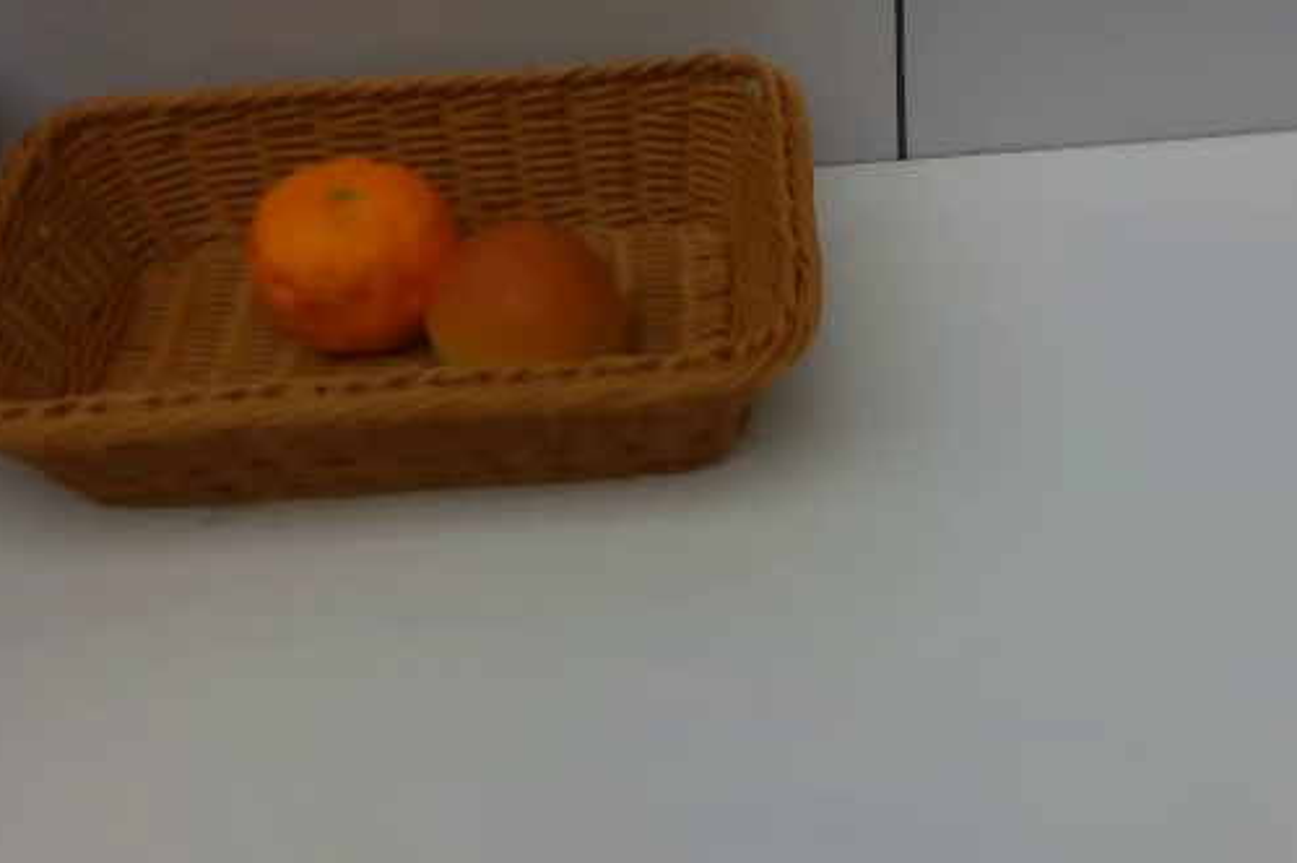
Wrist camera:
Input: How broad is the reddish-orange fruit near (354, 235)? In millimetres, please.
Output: About 64 mm across.
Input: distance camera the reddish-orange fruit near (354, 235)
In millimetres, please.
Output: Maybe 550 mm.
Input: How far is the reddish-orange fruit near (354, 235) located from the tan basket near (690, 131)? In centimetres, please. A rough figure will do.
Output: Looks like 14 cm.
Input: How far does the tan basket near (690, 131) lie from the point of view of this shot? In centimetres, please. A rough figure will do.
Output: Around 62 cm.
